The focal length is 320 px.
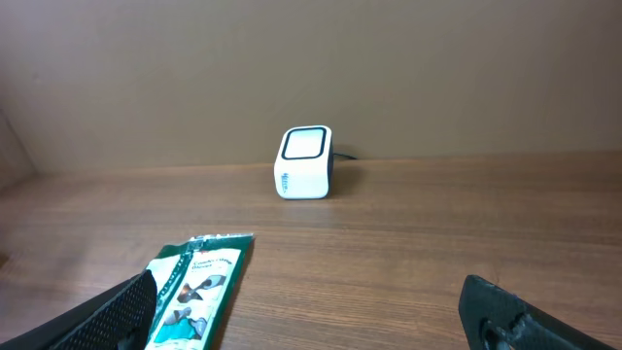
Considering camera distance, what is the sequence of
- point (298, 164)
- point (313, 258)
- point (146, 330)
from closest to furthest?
point (146, 330), point (313, 258), point (298, 164)

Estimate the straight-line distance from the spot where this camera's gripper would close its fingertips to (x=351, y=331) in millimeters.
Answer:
225

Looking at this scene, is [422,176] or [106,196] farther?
[106,196]

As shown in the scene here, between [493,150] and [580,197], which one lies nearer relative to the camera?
[580,197]

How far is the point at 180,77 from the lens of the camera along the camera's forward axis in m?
0.65

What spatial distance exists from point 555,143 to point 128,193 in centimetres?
81.2

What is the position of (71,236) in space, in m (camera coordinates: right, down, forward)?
(-0.401, 0.106, 0.528)

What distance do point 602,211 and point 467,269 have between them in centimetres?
20.5

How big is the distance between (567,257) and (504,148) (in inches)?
10.85

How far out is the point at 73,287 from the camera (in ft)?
1.33

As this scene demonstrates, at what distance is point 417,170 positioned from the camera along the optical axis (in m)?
0.55

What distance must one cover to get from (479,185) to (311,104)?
323 mm

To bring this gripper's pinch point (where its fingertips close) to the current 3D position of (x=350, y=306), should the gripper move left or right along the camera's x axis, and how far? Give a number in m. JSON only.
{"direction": "right", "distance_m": 0.042}

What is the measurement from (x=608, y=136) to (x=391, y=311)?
49.5 centimetres

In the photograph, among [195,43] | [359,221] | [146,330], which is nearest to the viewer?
[146,330]

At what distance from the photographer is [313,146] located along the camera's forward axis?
52.9 centimetres

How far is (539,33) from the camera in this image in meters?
0.46

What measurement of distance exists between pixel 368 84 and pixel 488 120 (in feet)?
0.70

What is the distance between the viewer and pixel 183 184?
655 mm

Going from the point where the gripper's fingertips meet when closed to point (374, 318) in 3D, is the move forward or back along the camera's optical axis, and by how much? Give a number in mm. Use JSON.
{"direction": "forward", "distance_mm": 201}

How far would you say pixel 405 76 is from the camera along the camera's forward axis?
54.0 centimetres

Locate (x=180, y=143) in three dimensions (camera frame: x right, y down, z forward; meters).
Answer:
(-0.296, -0.071, 0.729)

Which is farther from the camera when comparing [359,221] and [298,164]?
[298,164]

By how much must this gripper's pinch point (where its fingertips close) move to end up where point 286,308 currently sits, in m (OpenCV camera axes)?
(-0.022, 0.103, 0.228)

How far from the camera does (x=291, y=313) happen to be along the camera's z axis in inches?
12.41

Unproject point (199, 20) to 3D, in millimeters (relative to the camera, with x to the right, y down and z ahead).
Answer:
(-202, -285, 584)

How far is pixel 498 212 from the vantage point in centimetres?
41.1
